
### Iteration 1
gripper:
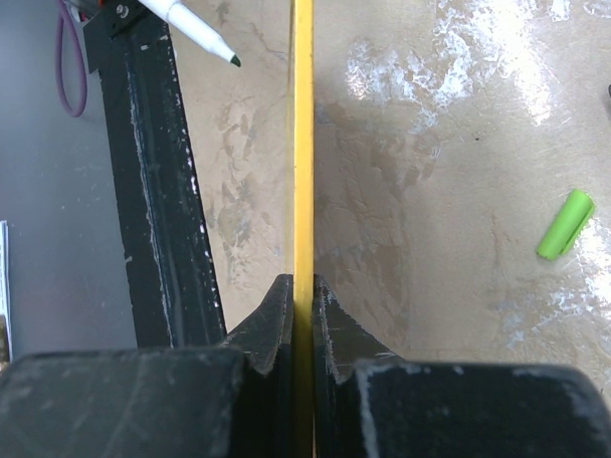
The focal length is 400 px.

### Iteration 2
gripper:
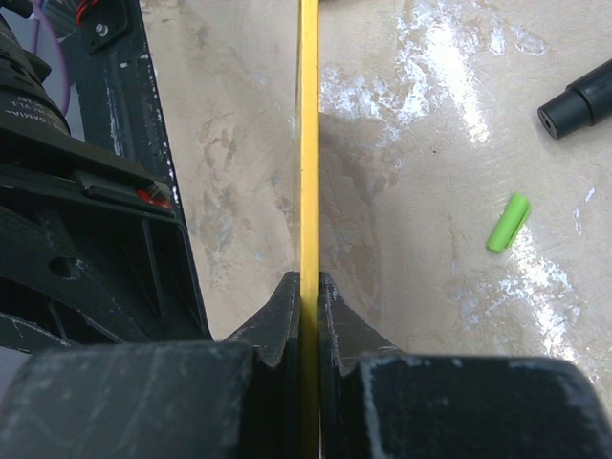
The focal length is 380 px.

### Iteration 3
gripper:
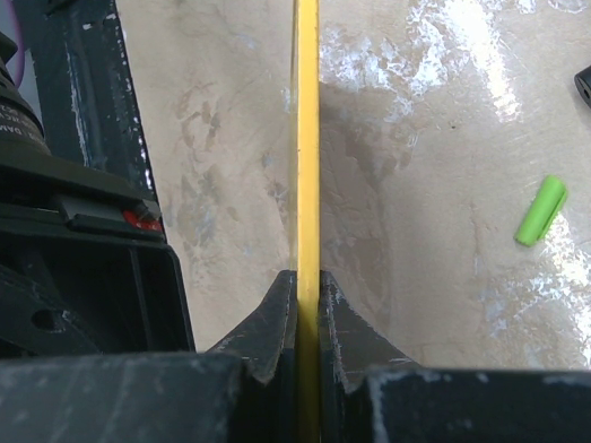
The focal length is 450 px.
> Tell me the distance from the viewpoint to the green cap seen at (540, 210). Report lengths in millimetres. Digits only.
251
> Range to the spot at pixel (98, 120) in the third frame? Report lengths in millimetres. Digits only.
418
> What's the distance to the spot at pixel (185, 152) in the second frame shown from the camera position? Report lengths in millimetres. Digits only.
383
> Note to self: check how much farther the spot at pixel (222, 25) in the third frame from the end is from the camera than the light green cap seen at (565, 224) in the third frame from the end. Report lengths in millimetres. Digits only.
156
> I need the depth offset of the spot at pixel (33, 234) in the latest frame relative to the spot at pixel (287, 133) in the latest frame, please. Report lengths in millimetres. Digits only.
-220
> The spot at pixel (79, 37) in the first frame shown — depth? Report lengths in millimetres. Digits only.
494
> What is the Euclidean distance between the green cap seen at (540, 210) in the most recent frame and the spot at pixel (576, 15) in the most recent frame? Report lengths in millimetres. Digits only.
121
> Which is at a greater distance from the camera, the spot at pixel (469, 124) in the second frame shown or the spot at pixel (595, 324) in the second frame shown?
spot at pixel (469, 124) in the second frame shown
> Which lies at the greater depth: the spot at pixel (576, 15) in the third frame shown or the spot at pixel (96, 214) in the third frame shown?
spot at pixel (576, 15) in the third frame shown
